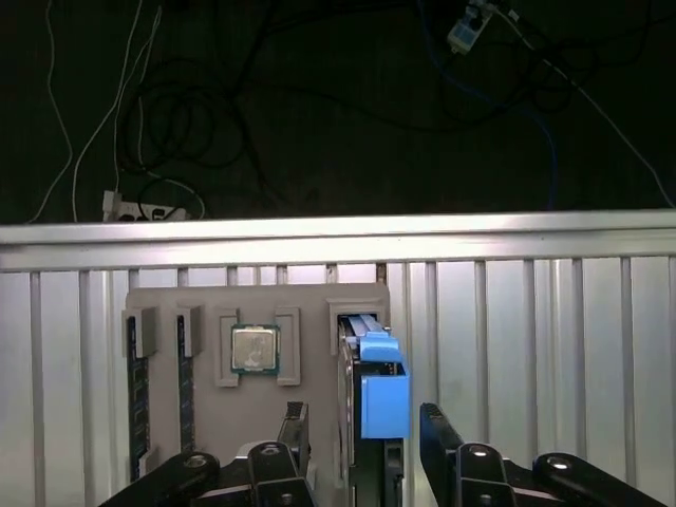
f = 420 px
[request] Along the viewing direction, how far away is the grey holder seen at (254, 302)? (in cm) Leave out the unit.
[reply] 32.5
[request] Which is nearer to us in this shot, the processor chip seen at (254, 349) or the disk seen at (383, 407)?
[reply] disk
[request] Which is closest to the camera between the point at (407, 190) and the point at (651, 424)?
[reply] point at (651, 424)
[request] What's the depth to the point at (105, 179)? (in cm) Leave out the unit.
[reply] 117.1
[request] the depth at the point at (627, 169)? (in cm) Leave out the unit.
[reply] 117.1
[request] What's the distance from my viewpoint to the point at (69, 173)? (in cm) Leave out the unit.
[reply] 117.2
[request] What's the distance from my viewpoint to the point at (37, 136)? (in cm) Leave out the unit.
[reply] 117.6
